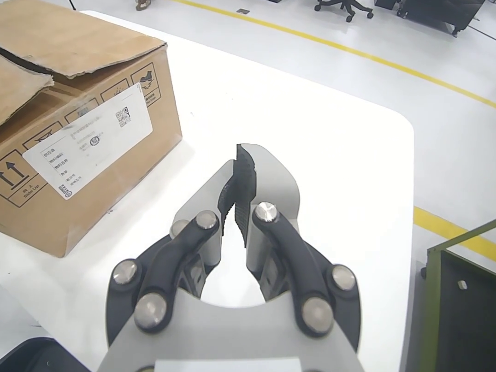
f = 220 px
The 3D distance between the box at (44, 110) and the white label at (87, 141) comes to 4.8 cm.
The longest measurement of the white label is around 12.7 cm.
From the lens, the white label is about 22.2 cm away.
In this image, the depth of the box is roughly 18.0 cm.
